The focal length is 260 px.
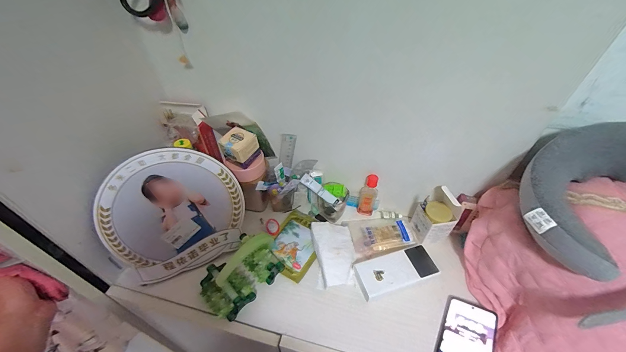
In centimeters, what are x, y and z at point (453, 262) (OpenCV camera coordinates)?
(29.0, 18.0, 54.7)

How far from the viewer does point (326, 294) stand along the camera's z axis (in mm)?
498

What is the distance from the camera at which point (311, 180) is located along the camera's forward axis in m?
0.575

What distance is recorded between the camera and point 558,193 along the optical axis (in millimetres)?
384

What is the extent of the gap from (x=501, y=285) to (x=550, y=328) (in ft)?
0.278

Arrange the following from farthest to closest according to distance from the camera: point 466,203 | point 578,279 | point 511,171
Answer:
1. point 466,203
2. point 511,171
3. point 578,279

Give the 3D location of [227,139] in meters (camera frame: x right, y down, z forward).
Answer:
(-0.170, -0.073, 0.529)

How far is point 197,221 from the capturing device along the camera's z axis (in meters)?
0.510

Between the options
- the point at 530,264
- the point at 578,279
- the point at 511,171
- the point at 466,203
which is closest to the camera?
the point at 578,279

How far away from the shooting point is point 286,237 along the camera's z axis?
1.911 feet

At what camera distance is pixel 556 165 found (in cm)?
40.2

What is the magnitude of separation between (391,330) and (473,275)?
198mm

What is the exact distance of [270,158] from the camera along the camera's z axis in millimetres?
602

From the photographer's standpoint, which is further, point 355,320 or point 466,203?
point 466,203

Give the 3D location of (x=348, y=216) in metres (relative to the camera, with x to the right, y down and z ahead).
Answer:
(0.085, 0.097, 0.633)

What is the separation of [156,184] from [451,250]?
23.45 inches

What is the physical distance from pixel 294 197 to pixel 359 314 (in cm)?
28.0

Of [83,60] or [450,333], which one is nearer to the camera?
[83,60]

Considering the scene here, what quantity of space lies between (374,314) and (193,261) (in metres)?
0.363

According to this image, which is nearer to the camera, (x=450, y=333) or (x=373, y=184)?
(x=450, y=333)

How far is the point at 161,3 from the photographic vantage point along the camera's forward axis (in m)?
0.416

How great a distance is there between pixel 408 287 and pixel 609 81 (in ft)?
1.463

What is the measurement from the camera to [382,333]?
18.15 inches
